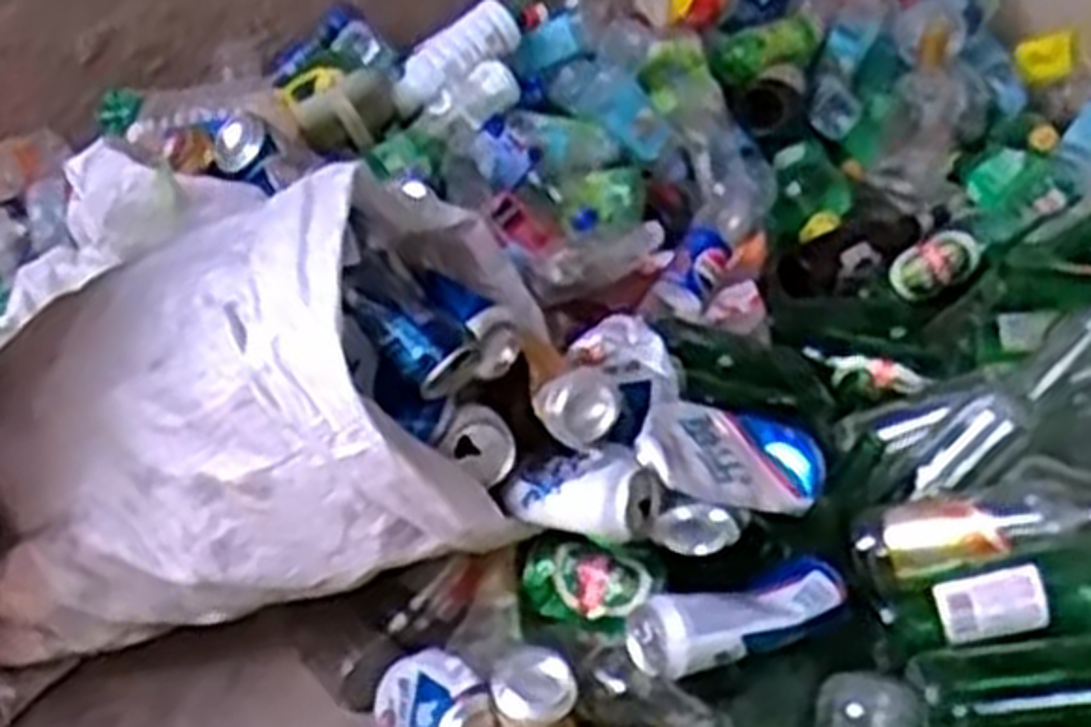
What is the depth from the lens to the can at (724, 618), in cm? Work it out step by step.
Edges: (628, 653), (842, 577)
True span across the view: about 17.2 cm
Span in the image = sqrt((842 - 628)^2 + (653 - 577)^2) = 227 px
Focal length: about 1450 px
Depth = focal length * true span / span in the image = 1450 * 17.2 / 227 = 109.9 cm
